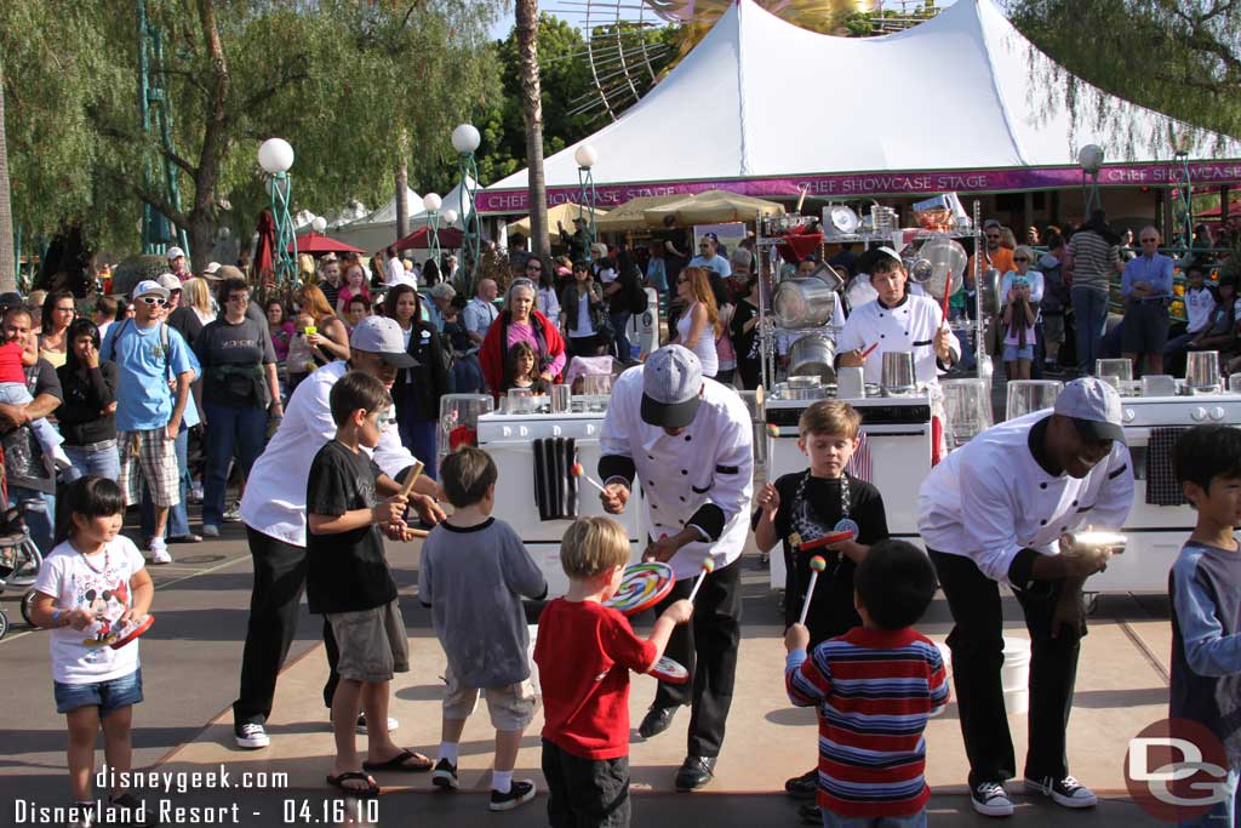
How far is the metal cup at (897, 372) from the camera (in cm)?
758.2
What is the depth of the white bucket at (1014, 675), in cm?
600.4
